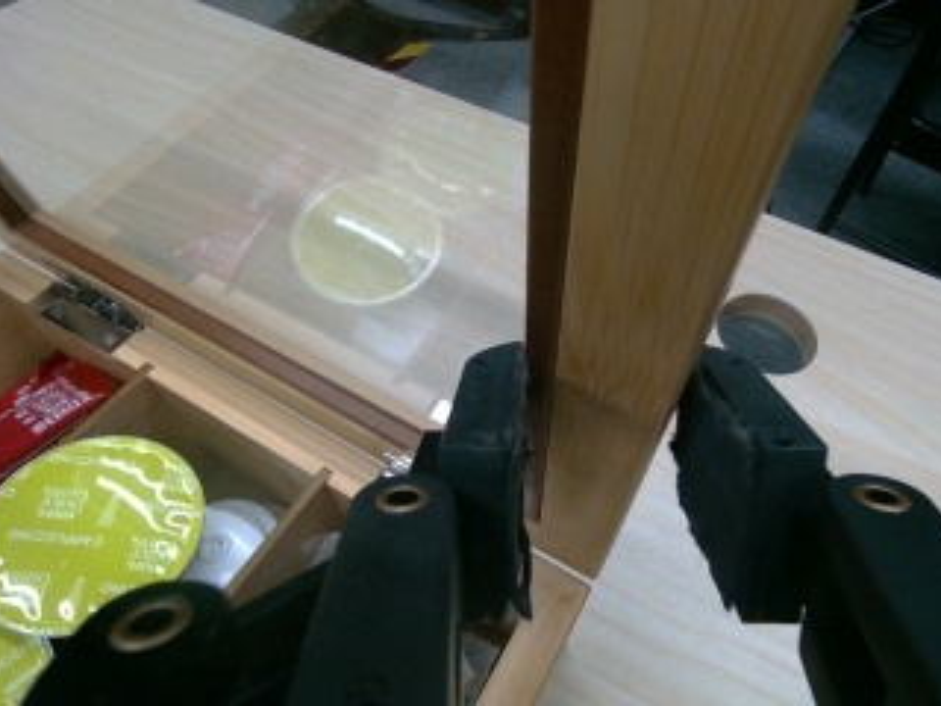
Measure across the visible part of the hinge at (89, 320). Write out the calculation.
Physical size ≈ 1.5 cm
Edge pixels: (80, 337), (103, 296)
Apparent size = √((103 - 80)² + (337 - 296)²) = 47 px
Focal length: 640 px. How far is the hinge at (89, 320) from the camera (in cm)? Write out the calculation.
Depth = focal length × physical size / apparent size = 640 × 1.5 / 47 = 20.4 cm
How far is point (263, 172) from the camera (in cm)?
36.1
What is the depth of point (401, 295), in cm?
31.5
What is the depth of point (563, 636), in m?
0.159
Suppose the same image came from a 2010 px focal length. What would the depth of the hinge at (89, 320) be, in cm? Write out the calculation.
Depth = focal length × physical size / apparent size = 2010 × 1.5 / 47 = 64.1 cm
